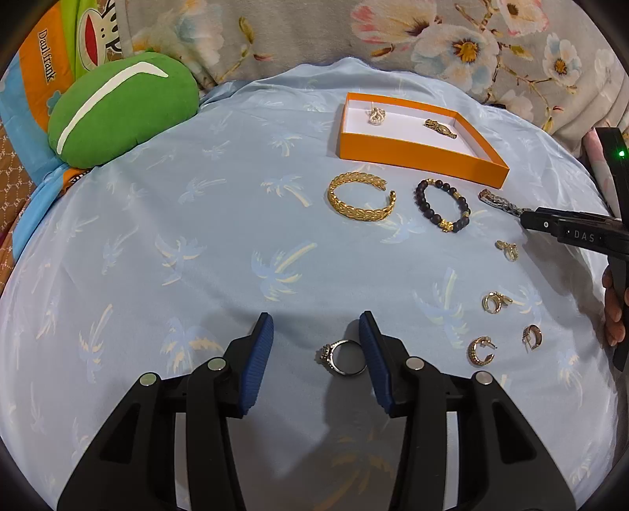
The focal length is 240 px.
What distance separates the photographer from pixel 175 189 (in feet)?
0.704

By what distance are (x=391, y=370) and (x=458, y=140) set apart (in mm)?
378

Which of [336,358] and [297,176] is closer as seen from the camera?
[336,358]

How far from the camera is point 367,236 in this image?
0.560ft

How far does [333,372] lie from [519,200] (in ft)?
0.968

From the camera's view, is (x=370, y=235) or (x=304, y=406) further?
(x=370, y=235)

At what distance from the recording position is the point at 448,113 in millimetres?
331

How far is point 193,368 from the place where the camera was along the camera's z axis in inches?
4.28

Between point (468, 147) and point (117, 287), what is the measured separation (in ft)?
1.495

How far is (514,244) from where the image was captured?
16.3cm

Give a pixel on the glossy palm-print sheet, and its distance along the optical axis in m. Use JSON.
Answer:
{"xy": [196, 244], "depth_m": 0.166}

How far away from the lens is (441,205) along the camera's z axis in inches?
7.75

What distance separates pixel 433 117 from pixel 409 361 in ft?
1.418

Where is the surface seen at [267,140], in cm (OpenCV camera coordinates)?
(-5.9, -14.3, 27.5)

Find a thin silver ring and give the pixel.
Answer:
(343, 357)

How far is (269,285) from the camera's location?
0.472 feet

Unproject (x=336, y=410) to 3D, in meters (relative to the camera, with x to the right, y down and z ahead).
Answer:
(0.010, 0.074, 0.098)

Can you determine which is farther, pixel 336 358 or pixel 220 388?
pixel 336 358

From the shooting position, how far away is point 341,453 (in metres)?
0.083
